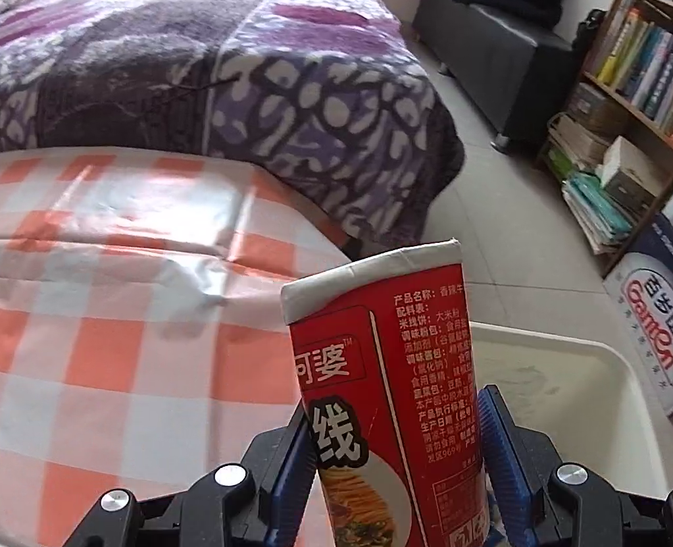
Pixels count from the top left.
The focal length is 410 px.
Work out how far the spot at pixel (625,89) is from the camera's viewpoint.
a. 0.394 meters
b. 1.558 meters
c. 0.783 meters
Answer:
c.
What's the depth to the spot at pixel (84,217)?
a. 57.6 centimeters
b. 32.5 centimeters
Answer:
b.
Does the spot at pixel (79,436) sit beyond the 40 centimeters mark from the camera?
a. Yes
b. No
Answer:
b.
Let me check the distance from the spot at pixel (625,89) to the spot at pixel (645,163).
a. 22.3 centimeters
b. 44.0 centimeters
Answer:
a.
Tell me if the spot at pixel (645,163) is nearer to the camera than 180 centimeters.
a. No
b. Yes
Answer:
b.
